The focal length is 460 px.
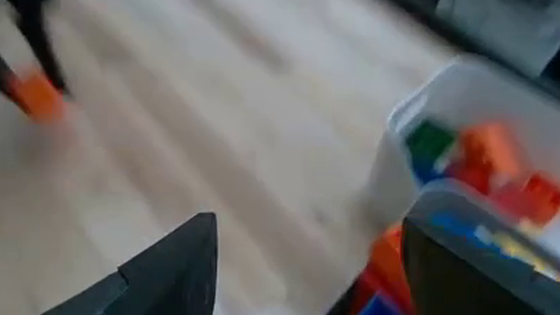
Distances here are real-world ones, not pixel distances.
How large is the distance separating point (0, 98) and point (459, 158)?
38.5 cm

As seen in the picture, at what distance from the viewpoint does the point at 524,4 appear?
2.537 meters

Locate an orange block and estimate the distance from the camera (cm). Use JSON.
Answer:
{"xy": [34, 94], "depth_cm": 32.5}

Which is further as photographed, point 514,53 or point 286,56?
point 514,53

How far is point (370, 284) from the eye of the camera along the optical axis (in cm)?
24.8

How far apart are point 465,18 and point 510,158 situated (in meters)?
2.189

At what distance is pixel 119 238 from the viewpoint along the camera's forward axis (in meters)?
0.305

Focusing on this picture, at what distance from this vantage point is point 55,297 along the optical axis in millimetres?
273

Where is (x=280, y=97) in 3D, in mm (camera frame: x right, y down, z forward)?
(0, -56, 425)

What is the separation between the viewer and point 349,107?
434 millimetres

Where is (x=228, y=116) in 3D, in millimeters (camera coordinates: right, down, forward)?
(-45, -35, 397)

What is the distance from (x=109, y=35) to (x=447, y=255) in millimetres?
429

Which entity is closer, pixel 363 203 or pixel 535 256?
pixel 535 256

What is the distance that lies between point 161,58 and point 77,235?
0.653 ft

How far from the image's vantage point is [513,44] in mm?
2229

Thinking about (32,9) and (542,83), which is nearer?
(32,9)

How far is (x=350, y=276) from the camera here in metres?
0.319

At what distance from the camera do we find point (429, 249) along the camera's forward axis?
9.1 centimetres
